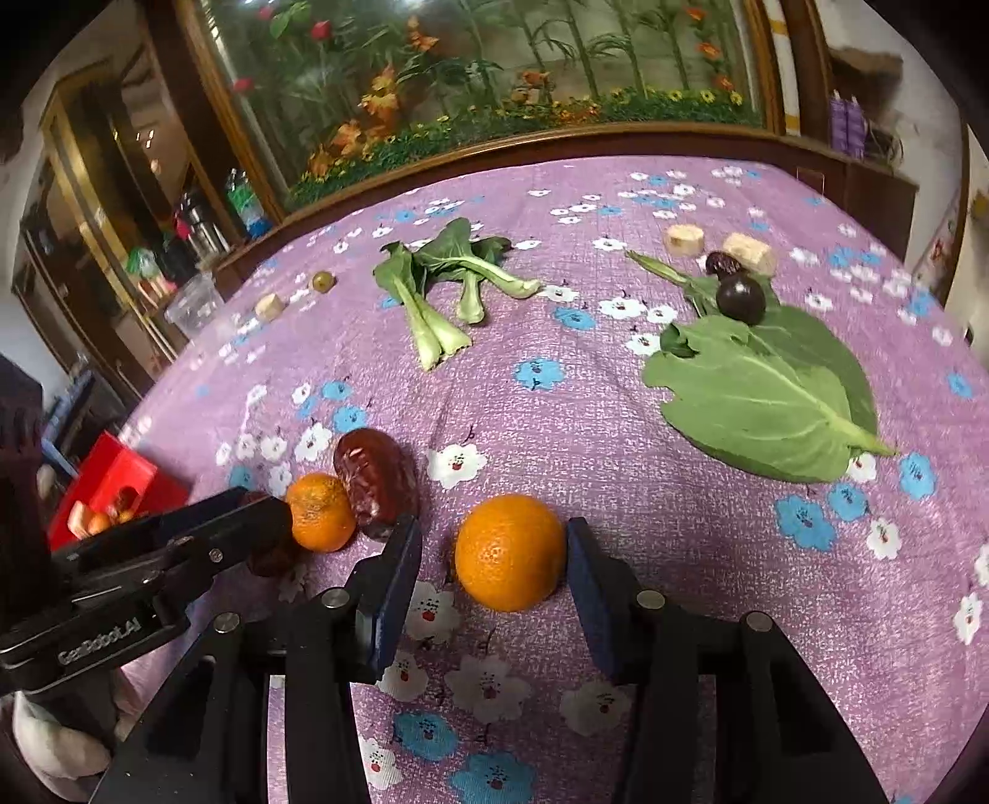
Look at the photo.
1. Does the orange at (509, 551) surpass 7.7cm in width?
No
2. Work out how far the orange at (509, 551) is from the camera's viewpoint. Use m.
0.099m
